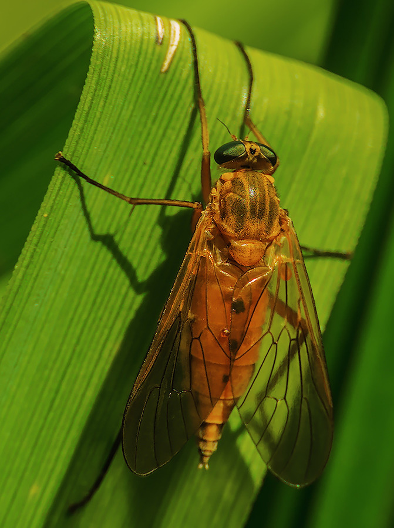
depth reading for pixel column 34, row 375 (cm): 2
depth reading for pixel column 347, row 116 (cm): 3
